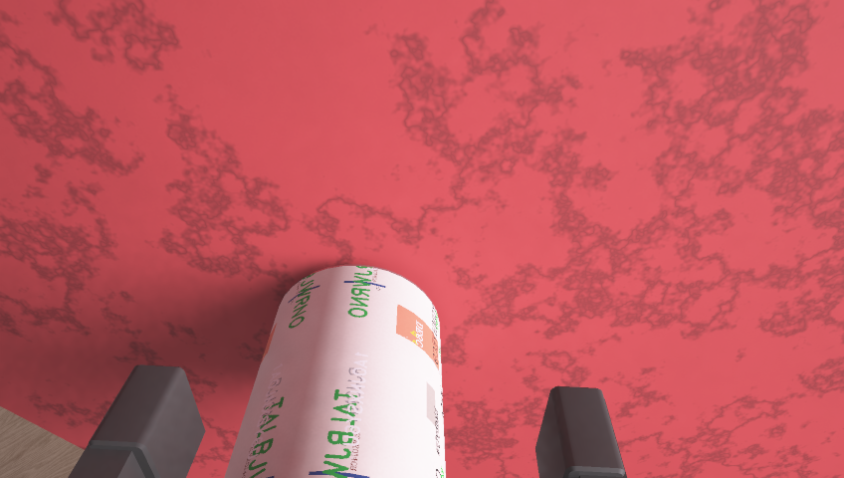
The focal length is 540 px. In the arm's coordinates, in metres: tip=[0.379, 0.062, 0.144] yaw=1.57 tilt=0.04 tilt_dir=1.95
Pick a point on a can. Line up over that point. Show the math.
Can: pixel (347, 382)
Spot straight below the gripper: (391, 165)
Offset right in the picture ≈ -0.010 m
Offset up in the picture ≈ -0.039 m
Picture right, in the arm's axes = (cos(yaw), sin(yaw)) = (cos(1.57), sin(1.57)) = (0.001, 1.000)
Picture up, in the arm's axes = (-sin(yaw), cos(yaw)) = (-1.000, 0.001)
Move = offset right × picture right + offset up × picture up = -0.010 × (0.001, 1.000) + (-0.039) × (-1.000, 0.001) = (0.039, -0.010) m
Target = tip + move = (0.379, 0.062) + (0.039, -0.010) = (0.418, 0.052) m
Length of the move = √(0.039² + (-0.010)²) = 0.040 m
Already lined up (within 0.02 m)? 0.040 ≥ 0.02, so no
